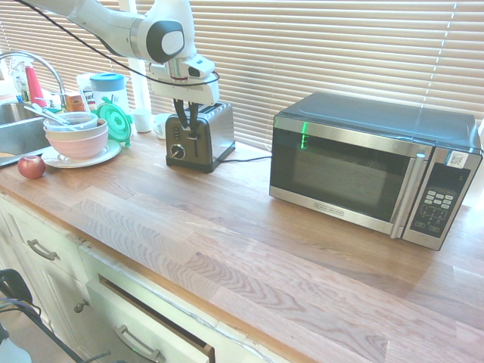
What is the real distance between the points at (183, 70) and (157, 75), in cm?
10.7
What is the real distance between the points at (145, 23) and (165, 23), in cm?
4.1
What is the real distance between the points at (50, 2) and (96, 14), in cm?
18.8
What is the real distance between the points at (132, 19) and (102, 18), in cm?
6.2
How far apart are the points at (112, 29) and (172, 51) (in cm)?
13.5
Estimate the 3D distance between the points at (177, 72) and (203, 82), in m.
0.07
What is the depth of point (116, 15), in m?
0.65
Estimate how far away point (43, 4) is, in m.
0.44
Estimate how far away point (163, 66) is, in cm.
79.8
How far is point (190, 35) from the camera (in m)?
0.70
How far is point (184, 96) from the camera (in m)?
0.81
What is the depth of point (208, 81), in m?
0.74
